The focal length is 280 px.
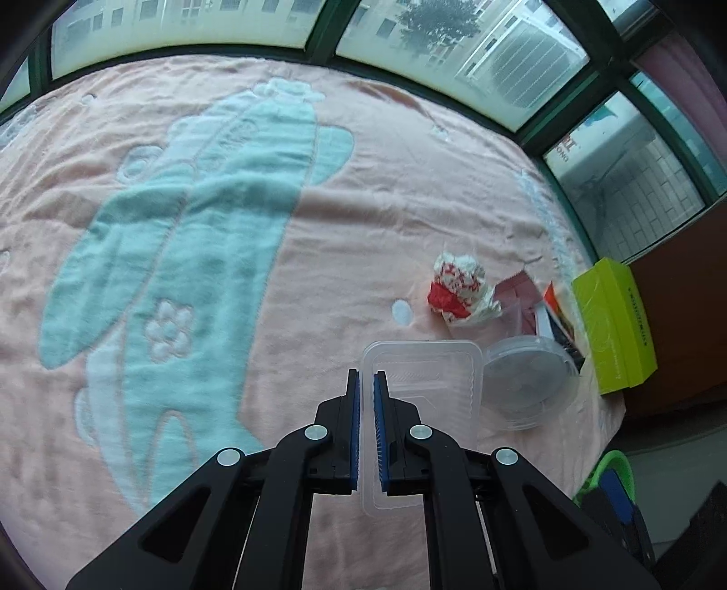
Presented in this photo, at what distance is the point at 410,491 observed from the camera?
0.063m

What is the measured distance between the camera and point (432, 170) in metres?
0.327

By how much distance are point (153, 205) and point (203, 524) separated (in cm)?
22.1

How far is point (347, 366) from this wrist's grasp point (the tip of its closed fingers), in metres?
0.056

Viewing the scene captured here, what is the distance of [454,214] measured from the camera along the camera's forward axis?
0.302 metres

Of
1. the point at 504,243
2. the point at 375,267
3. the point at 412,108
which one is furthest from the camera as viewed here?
the point at 412,108

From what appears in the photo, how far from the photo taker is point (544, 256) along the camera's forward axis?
1.232 feet

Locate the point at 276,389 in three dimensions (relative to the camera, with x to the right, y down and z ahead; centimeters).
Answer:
(-5.3, 4.9, 16.1)

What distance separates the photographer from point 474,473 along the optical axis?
0.209 feet

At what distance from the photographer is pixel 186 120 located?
0.681 feet

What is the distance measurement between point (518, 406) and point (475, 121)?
0.647 metres

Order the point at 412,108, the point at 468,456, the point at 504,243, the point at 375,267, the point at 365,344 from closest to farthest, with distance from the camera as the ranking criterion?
the point at 468,456 → the point at 365,344 → the point at 375,267 → the point at 504,243 → the point at 412,108

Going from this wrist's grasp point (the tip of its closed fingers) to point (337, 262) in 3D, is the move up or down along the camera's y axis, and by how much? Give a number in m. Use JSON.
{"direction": "up", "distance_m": 0.071}

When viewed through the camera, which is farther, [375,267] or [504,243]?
[504,243]

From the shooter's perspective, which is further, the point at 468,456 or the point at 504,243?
the point at 504,243

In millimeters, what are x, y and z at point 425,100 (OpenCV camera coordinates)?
(133, -440, 458)

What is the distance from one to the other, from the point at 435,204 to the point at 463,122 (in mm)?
365

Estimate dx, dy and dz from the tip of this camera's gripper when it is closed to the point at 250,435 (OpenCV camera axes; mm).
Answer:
(-66, 40, 13)

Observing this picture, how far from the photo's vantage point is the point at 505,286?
0.732ft

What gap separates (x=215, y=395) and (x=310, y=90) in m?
0.400

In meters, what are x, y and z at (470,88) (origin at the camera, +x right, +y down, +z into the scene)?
(0.257, -0.528, 0.479)

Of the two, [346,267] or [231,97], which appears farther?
[231,97]

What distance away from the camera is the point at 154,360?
13.5 cm

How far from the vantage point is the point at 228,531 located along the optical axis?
0.043 metres

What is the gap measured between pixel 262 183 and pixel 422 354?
0.186 meters

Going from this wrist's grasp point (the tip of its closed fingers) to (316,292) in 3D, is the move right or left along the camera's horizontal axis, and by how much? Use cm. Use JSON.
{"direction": "left", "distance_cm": 3.3}

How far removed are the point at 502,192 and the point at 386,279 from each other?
1.064ft
